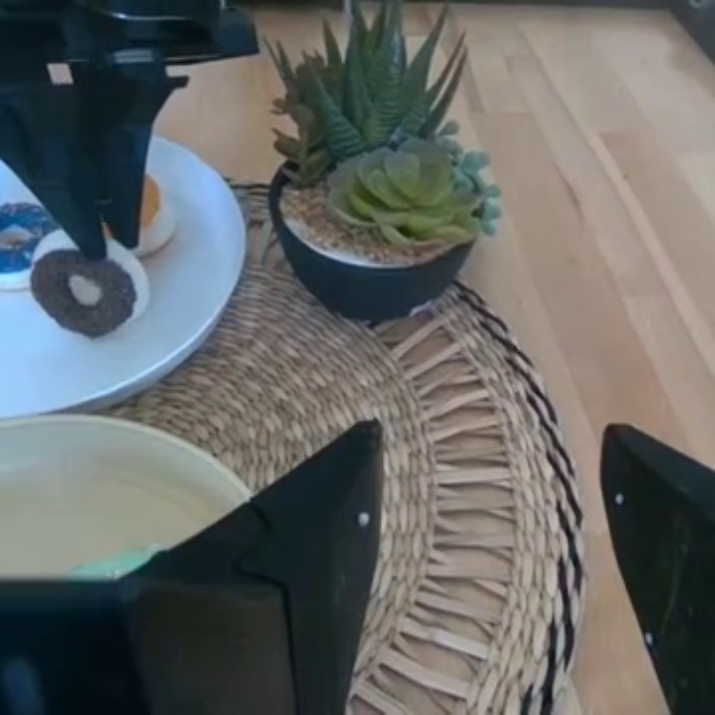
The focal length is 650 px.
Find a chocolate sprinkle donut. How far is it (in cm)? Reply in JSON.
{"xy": [94, 320], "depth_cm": 29.8}
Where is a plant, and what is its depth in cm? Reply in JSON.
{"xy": [404, 197], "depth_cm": 28.6}
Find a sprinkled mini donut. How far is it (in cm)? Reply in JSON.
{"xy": [2, 235], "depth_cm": 31.6}
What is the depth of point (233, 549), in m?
0.067
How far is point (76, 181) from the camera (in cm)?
26.2
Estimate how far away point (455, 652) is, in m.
0.249
